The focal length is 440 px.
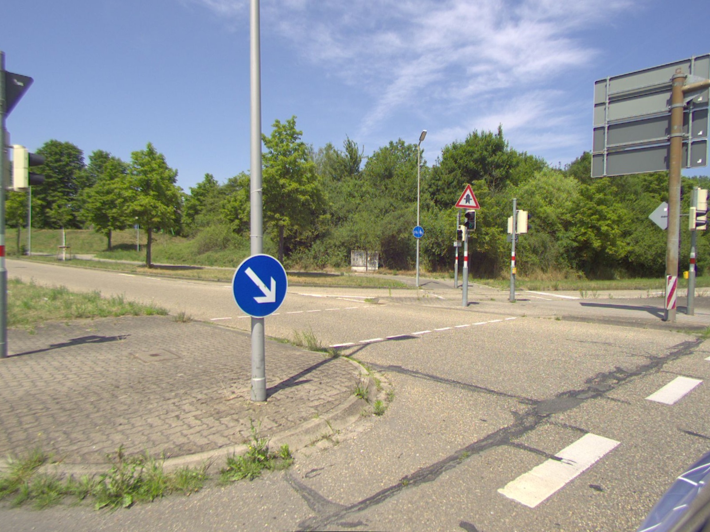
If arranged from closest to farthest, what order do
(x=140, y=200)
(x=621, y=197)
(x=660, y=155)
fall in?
(x=660, y=155)
(x=140, y=200)
(x=621, y=197)

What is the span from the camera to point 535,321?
423 inches

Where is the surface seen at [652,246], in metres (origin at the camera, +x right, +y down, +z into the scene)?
(22.78, -1.47, 34.64)

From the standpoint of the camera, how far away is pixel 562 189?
35.0 metres

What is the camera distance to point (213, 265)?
3381 centimetres

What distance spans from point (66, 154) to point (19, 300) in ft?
211

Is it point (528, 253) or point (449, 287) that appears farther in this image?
point (528, 253)

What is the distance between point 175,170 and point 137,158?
107 ft

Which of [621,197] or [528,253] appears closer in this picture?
[528,253]

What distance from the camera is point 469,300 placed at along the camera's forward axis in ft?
52.4

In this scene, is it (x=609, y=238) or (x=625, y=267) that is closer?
(x=609, y=238)

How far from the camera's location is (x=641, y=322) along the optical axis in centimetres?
1021

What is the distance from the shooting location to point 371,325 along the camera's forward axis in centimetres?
988

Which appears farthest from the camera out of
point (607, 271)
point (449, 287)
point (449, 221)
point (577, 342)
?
point (607, 271)

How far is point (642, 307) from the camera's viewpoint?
1413 centimetres

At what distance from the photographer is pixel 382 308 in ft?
43.5

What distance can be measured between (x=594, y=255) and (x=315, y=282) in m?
22.2

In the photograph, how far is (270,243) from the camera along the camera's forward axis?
112 ft

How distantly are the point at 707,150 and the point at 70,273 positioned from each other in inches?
1158

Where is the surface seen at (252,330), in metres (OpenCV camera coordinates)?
(-2.12, 1.27, 9.06)

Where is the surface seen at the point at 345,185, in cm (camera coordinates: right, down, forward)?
(-89, -667, 3807)

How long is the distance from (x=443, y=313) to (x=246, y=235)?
29.7m

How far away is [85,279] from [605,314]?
22.9 metres
